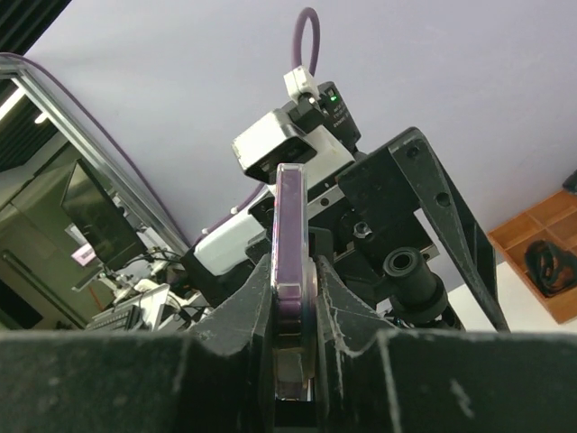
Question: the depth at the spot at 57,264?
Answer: 488.6 centimeters.

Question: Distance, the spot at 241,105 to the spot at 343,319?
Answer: 74.9 centimeters.

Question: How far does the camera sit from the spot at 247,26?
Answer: 72.7 centimeters.

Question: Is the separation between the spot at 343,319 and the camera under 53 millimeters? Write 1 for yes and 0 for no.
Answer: 0

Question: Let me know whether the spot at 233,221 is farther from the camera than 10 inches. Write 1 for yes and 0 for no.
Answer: 1

